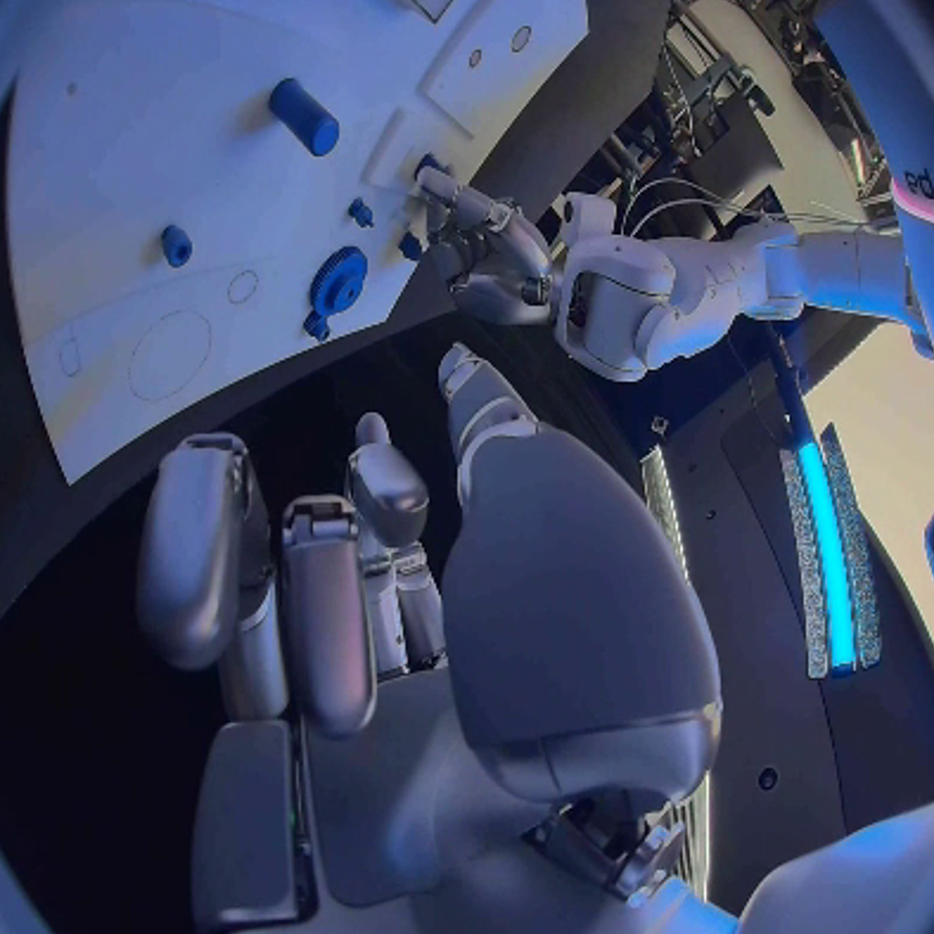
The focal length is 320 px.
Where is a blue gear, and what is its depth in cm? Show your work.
Location: (340, 280)
Endpoints: (306, 331), (360, 250)
Size in the image = √((360 - 306)² + (331 - 250)²) = 97 px
Physical size ≈ 8.0 cm
Distance from the camera = focal length × physical size / size in the image = 320 × 8.0 / 97 = 26.4 cm
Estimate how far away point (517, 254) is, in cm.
25.0
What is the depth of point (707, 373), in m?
2.285
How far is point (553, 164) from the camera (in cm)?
43.6
